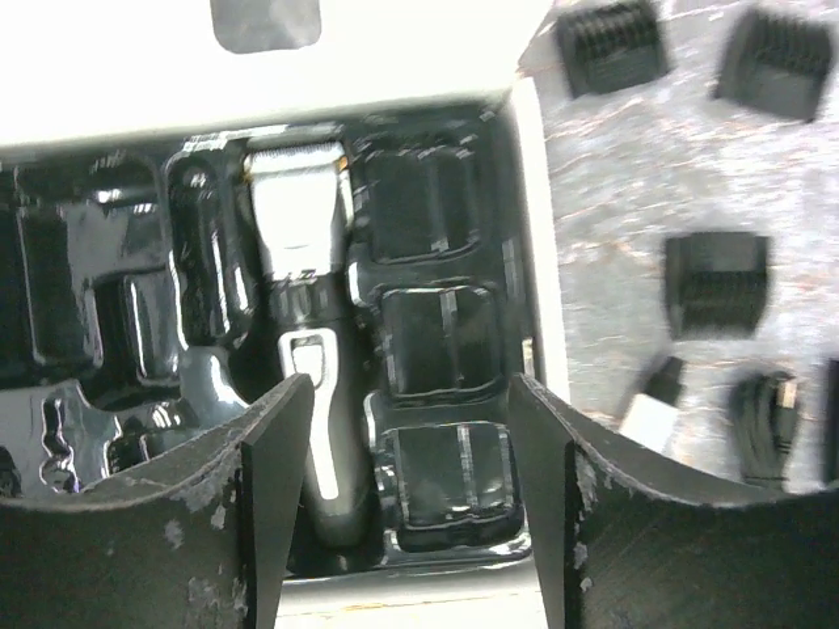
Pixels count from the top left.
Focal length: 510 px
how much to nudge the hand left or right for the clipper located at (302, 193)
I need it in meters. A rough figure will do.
Looks like 0.05m to the left.

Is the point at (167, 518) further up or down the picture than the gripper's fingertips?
The point at (167, 518) is further down in the picture.

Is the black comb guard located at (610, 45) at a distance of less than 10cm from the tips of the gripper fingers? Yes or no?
No

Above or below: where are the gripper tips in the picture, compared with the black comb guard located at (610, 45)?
In the picture, the gripper tips are below the black comb guard located at (610, 45).

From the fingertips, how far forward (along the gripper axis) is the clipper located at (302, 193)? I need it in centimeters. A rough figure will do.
Something like 10cm.

